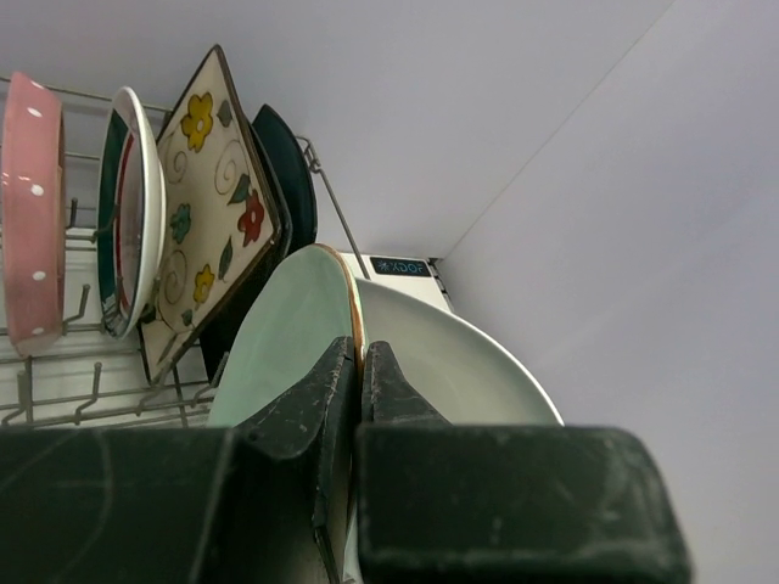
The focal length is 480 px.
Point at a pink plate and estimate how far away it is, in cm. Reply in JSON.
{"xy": [33, 136], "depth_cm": 27.6}
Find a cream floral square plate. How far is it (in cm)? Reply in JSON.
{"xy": [223, 215], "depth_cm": 36.0}
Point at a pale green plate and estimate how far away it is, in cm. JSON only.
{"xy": [307, 307], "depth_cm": 21.1}
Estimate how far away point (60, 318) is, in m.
0.32
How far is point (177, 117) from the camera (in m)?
0.42
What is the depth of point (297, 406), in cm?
9.0
